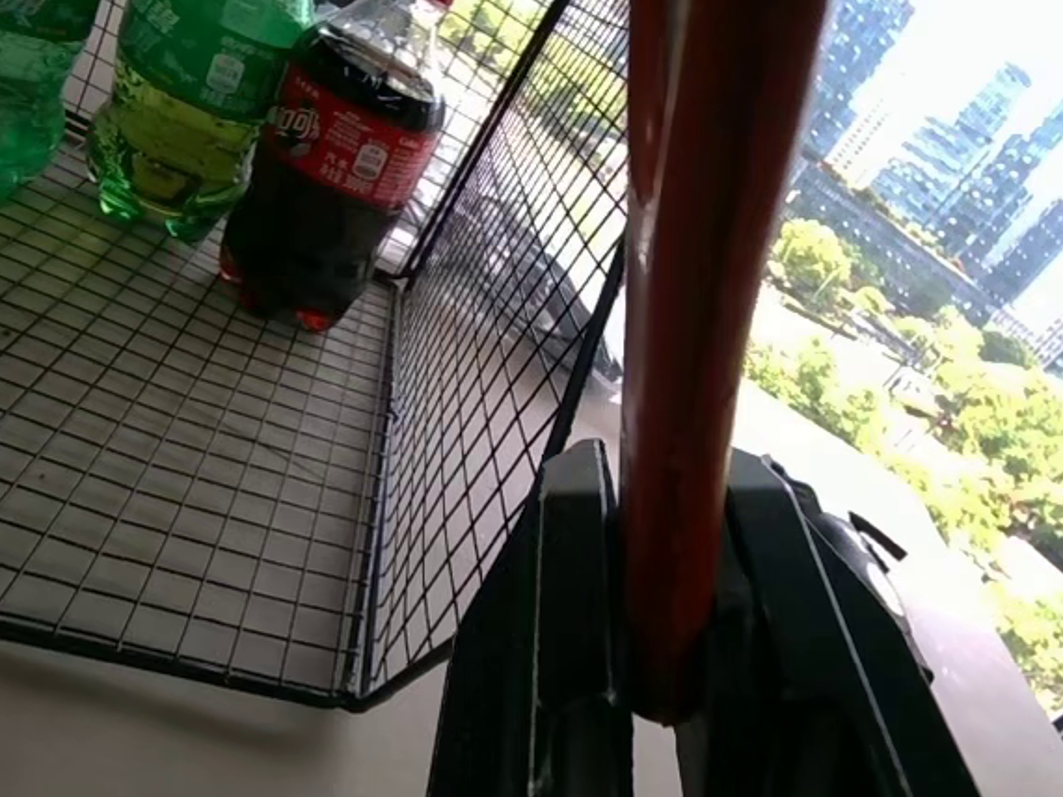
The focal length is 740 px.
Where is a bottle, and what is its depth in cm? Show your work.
Pixel: (350, 133)
Edge pixels: (278, 104), (426, 160)
Size in pixels = sqrt((426 - 278)^2 + (160 - 104)^2) = 158 px
Real size: about 5.5 cm
Depth = focal length * real size / size in pixels = 740 * 5.5 / 158 = 25.8 cm
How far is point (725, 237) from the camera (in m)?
0.05
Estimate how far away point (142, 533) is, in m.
0.20
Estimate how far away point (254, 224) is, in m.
0.28
